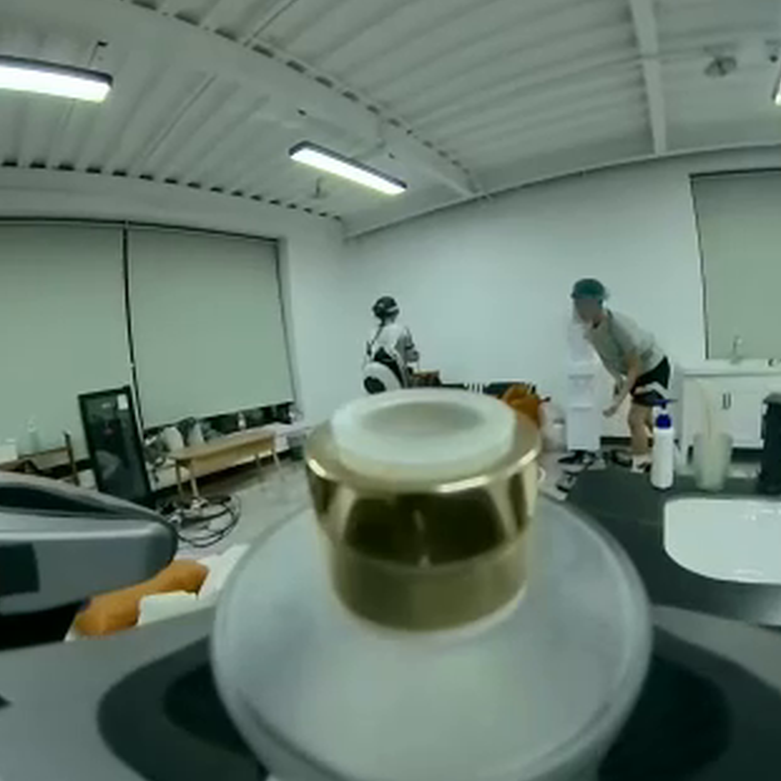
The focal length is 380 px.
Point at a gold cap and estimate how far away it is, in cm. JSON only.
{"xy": [433, 513], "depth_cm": 6.1}
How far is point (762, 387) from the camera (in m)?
2.18
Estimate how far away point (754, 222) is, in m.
2.28
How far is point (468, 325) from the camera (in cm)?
371.7
